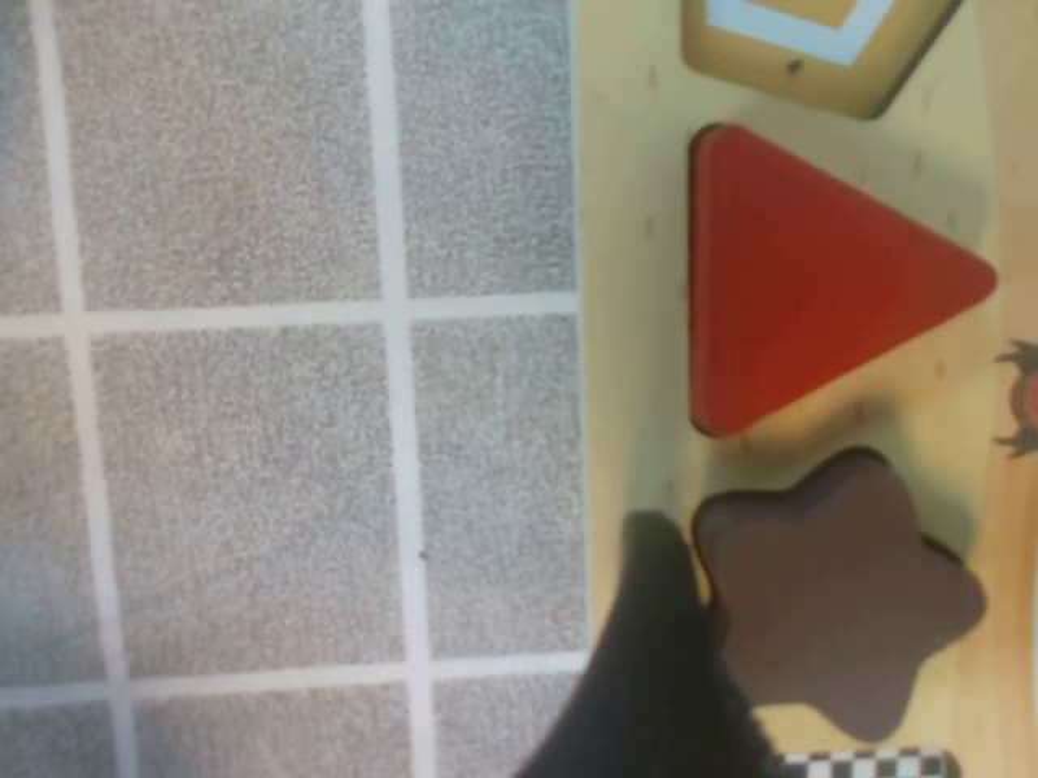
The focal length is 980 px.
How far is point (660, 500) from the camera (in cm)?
12.1
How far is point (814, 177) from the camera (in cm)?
11.0
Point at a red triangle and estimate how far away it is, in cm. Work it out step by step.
Pixel: (797, 274)
Edges: (690, 281), (995, 281)
Span in pixels = 995 − 690 = 305 px
Physical span ≈ 3.4 cm
Distance from the camera = focal length × physical span / span in pixels = 980 × 3.4 / 305 = 10.9 cm
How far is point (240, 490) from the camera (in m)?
0.12
